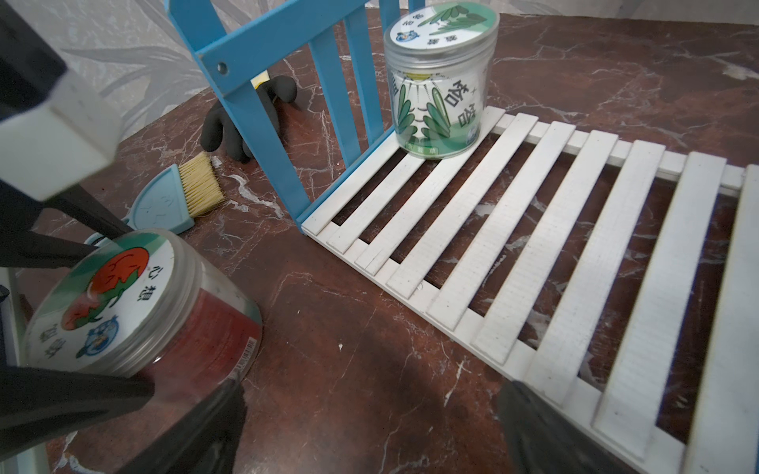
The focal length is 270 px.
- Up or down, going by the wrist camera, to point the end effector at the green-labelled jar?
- Move up in the image.
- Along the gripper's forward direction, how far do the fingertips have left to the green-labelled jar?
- 15.7 cm from the fingertips.
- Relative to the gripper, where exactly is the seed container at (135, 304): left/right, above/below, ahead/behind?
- 11.7 cm left, 0.2 cm up and 4.1 cm forward to reach the seed container.
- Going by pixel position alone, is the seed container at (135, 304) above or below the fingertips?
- In the 2D image, the seed container at (135, 304) is above the fingertips.
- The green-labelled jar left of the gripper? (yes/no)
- no
